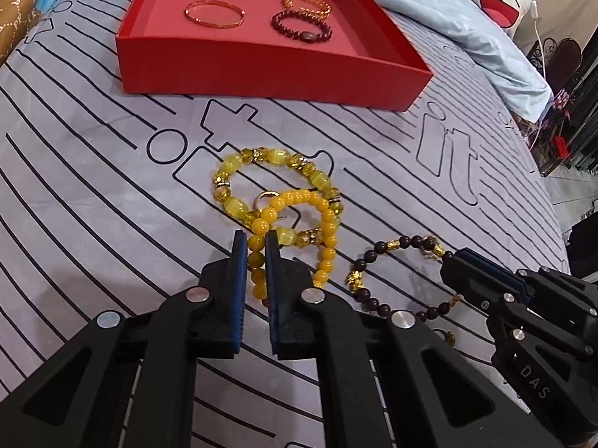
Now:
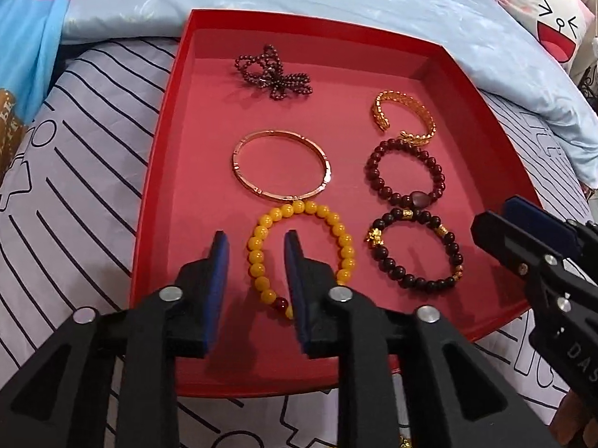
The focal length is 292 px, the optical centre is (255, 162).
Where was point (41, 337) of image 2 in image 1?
[45, 91]
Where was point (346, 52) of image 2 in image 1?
out of view
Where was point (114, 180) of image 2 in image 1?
[111, 19]
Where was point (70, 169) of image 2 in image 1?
[82, 17]
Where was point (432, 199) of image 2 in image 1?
[319, 38]
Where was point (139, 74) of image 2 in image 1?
out of view
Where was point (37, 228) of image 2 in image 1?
[55, 43]
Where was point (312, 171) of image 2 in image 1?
[234, 18]
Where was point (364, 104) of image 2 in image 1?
out of view
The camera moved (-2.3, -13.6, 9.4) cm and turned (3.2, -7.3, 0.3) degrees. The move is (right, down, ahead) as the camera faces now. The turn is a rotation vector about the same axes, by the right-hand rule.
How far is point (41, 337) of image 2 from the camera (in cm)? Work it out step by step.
Match in image 1: (45, 91)
Lens distortion: too large to triangulate
Depth ≈ 10.2 cm
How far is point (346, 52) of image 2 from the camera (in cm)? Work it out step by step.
Match in image 1: out of view, so can't triangulate
Depth ≈ 24.0 cm
